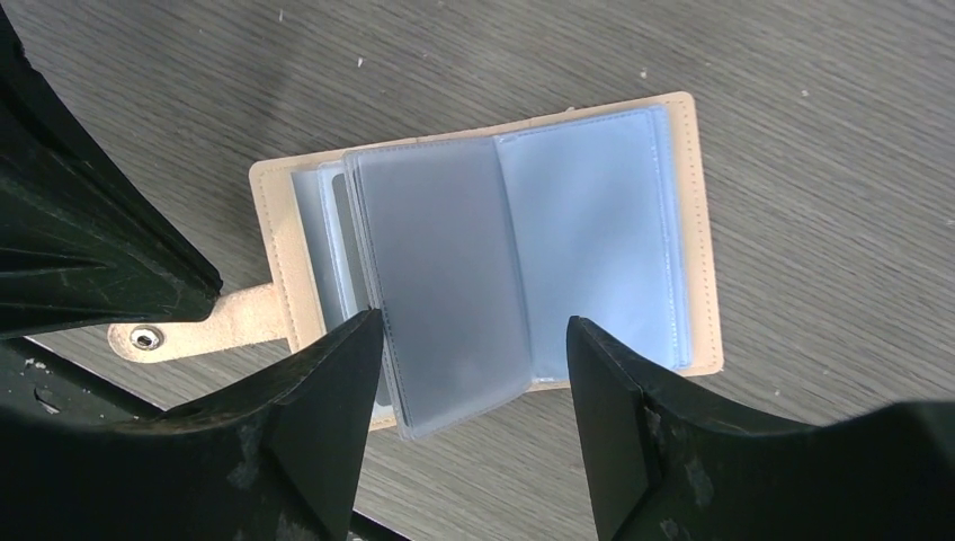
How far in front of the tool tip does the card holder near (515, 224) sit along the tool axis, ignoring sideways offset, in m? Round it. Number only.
0.05

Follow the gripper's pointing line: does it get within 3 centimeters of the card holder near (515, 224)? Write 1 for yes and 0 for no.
1

